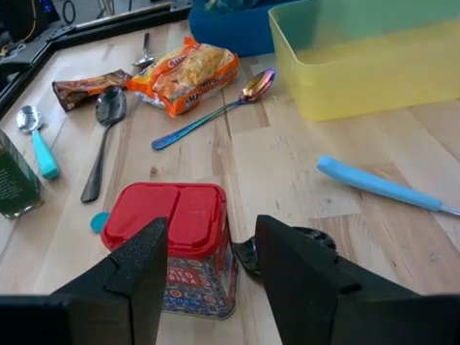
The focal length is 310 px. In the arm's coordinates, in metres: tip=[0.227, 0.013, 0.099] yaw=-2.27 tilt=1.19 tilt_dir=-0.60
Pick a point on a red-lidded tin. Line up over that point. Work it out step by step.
Red-lidded tin: at (176, 238)
Going straight down, the gripper lands: below the image
Offset right in the image ~ -0.023 m
Offset up in the image ~ 0.026 m
Image right, in the arm's axes = (cos(yaw), sin(yaw)) = (cos(-2.27), sin(-2.27)) = (-0.644, -0.765)
Image up, in the arm's axes = (-sin(yaw), cos(yaw)) = (0.765, -0.644)
Move = offset right * image right + offset up * image up = -0.023 * (-0.644, -0.765) + 0.026 * (0.765, -0.644) = (0.035, 0.001) m
New position = tip + move = (0.227, 0.013) + (0.035, 0.001) = (0.262, 0.014) m
Length of the move = sqrt(0.035**2 + 0.001**2) = 0.035 m
Lined up to begin with (within 0.02 m)? 0.035 >= 0.02, so no
